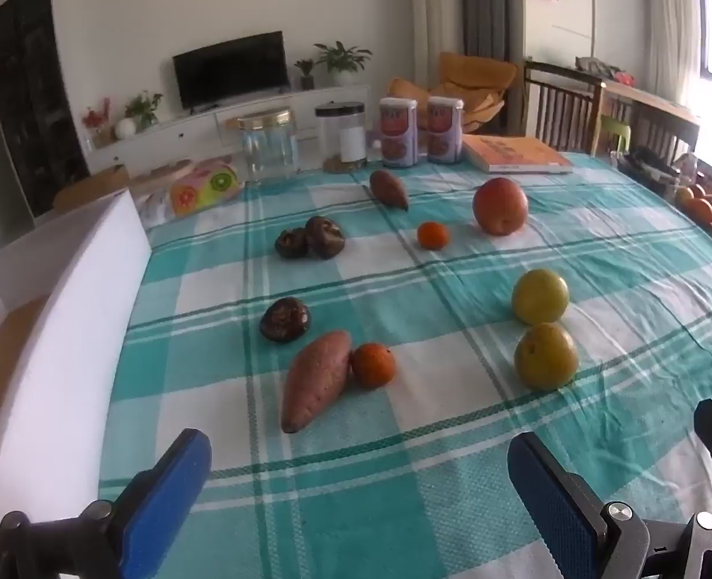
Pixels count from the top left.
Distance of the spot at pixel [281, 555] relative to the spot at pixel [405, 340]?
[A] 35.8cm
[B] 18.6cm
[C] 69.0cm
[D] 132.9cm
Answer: [B] 18.6cm
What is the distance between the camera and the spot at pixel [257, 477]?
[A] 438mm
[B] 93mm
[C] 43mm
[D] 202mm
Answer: [D] 202mm
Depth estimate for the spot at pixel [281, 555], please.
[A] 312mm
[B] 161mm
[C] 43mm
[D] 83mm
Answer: [B] 161mm
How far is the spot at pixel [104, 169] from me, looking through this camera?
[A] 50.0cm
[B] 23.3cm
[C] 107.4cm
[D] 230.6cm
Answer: [D] 230.6cm
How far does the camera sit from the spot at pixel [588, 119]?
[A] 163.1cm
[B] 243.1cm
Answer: [A] 163.1cm
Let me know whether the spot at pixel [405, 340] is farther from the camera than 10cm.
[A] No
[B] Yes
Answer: [B] Yes
